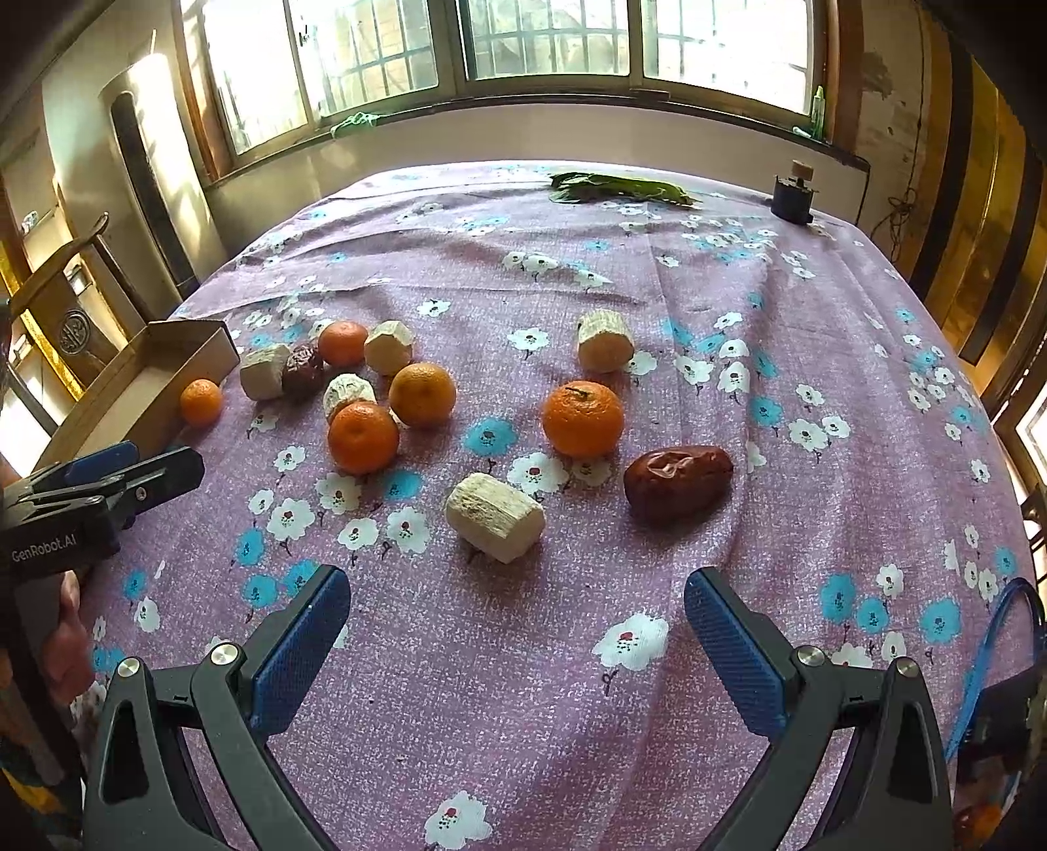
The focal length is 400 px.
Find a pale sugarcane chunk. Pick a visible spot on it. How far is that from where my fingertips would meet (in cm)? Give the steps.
Where the fingertips would meet: at (520, 562), depth ≈ 12.9 cm
Pale sugarcane chunk: at (489, 512), depth ≈ 14.3 cm
Ahead = object depth - fingertip depth = 14.3 - 12.9 = 1.4 cm
Right of the fingertips ≈ -1.1 cm
Down from the fingertips ≈ -1.5 cm
Straight-line distance = sqrt(ahead^2 + right^2 + down^2) = sqrt(1.4^2 + (-1.1)^2 + (-1.5)^2) = 2.3 cm
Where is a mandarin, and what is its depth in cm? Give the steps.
Location: (583, 415)
Opposite edges: (542, 419), (623, 419)
Apparent size = 623 - 542 = 81 px
True size ≈ 3.6 cm
Depth = focal length * true size / apparent size = 400 * 3.6 / 81 = 17.8 cm
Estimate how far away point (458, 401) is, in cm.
21.1
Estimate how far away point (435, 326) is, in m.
0.258
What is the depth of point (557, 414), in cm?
17.3
